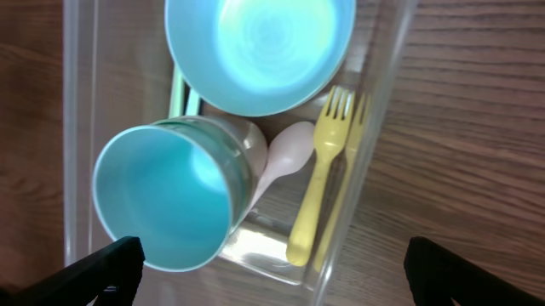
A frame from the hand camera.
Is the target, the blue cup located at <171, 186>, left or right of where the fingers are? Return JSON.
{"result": "left"}
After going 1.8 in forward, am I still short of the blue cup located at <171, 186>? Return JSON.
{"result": true}
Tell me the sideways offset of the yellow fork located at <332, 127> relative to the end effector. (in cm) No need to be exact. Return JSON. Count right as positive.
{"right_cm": 5}
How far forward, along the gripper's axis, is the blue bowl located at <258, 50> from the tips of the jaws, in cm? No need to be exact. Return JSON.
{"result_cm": 15}
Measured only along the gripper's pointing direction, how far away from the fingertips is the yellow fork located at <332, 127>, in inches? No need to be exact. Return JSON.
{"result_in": 5}
